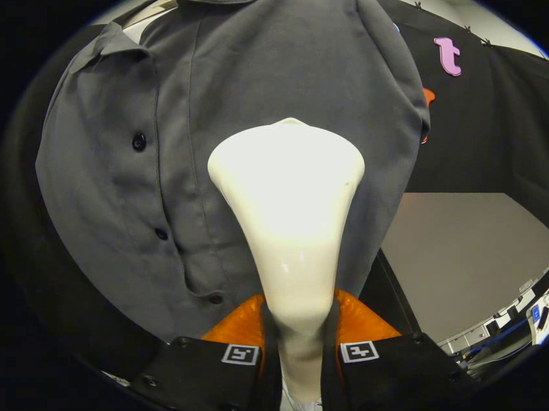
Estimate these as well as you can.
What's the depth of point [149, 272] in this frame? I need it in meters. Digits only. 0.21
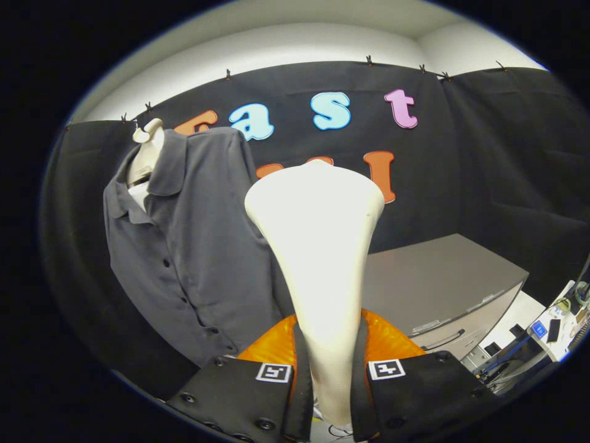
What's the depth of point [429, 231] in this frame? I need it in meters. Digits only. 1.06
